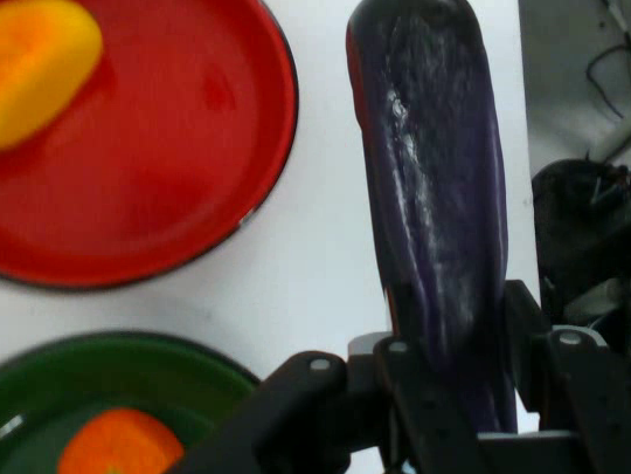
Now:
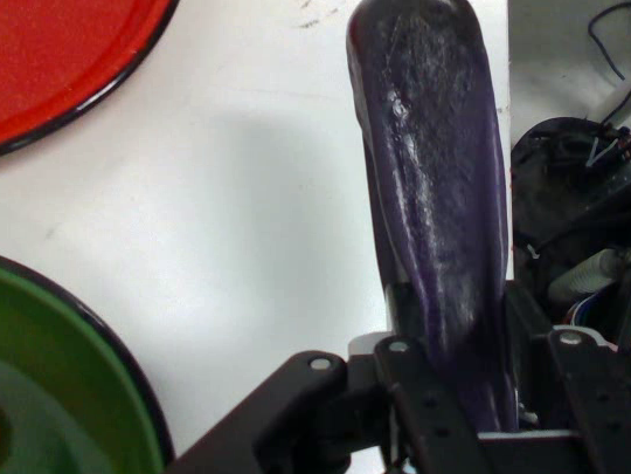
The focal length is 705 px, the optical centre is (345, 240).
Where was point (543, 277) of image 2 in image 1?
[558, 302]
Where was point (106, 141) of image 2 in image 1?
[242, 244]
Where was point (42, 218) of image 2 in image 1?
[203, 304]
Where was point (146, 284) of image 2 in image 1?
[279, 348]
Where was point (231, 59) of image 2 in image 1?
[325, 176]
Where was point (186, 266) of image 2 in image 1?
[305, 333]
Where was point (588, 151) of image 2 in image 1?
[592, 190]
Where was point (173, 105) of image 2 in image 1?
[286, 214]
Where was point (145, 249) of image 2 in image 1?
[276, 323]
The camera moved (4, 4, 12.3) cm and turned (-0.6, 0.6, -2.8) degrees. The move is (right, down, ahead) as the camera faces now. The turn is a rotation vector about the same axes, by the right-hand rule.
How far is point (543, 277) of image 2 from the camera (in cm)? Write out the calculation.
In image 1: (558, 302)
Lens distortion: small
Corrected for the turn = (558, 302) rotated by (0.6, -0.6, 2.8) degrees = (547, 304)
Parallax in y = 304 - 277 = 27 px
Pixels from centre = 304 - 240 = 64 px
Depth = (focal length * move down - pixels from centre * move ahead) / parallax = (705 * 4 - 64 * 12.3) / 27 = (2820 - 787.2) / 27 = 2032.8 / 27 = 75.3 cm
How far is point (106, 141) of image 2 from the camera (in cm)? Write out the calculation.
In image 1: (242, 244)
Lens distortion: small
Corrected for the turn = (242, 244) rotated by (0.6, -0.6, 2.8) degrees = (235, 231)
Parallax in x = 235 - 106 = 129 px
Pixels from centre = 235 - 345 = -110 px
Depth = (focal length * move right - pixels from centre * move ahead) / parallax = (705 * 4 - (-110) * 12.3) / 129 = (2820 - (-1353)) / 129 = 4173 / 129 = 32.3 cm
